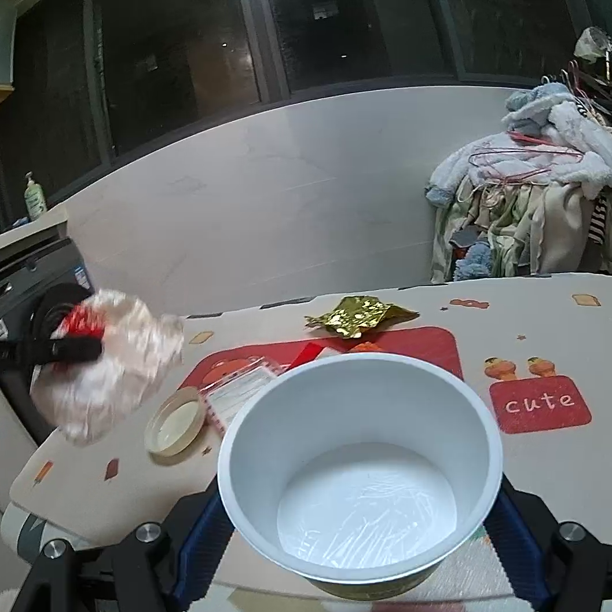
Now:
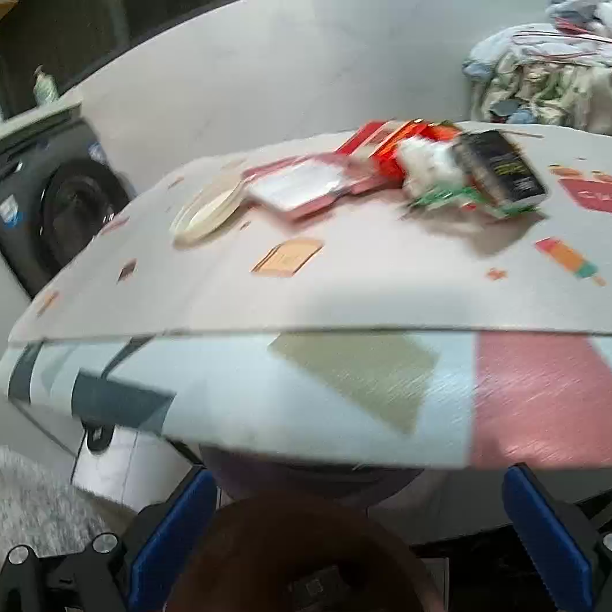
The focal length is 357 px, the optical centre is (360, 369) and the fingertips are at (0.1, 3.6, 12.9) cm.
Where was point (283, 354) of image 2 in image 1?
[238, 605]
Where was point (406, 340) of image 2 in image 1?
[321, 607]
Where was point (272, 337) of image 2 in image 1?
[230, 590]
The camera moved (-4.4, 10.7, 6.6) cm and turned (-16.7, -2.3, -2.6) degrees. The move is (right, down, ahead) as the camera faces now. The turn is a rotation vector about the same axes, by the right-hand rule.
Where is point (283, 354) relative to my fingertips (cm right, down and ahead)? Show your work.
Same point in image 1: (238, 605)
Lens distortion: too large to triangulate
Estimated depth: about 18.0 cm
Right of the camera = (x - centre x) * depth / focal length = (283 - 360) * 18.0 / 357 = -3.9 cm
Down from the camera = (y - centre y) * depth / focal length = (354 - 369) * 18.0 / 357 = -0.8 cm
From the fingertips = (right, down, depth) - fingertips = (-3.9, -0.8, 18.0) - (0.1, 3.6, 12.9) = (-4.0, -4.4, 5.1) cm
Between the fingers? no
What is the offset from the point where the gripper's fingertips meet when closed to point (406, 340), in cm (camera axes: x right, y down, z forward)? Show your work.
Same point in image 1: (321, 607)
Lens distortion: too large to triangulate
Estimated depth: about 16.9 cm
Right of the camera = (x - centre x) * depth / focal length = (406 - 360) * 16.9 / 357 = 2.2 cm
Down from the camera = (y - centre y) * depth / focal length = (340 - 369) * 16.9 / 357 = -1.4 cm
From the fingertips = (right, down, depth) - fingertips = (2.2, -1.4, 16.9) - (0.1, 3.6, 12.9) = (2.1, -5.0, 4.0) cm
Between the fingers? no
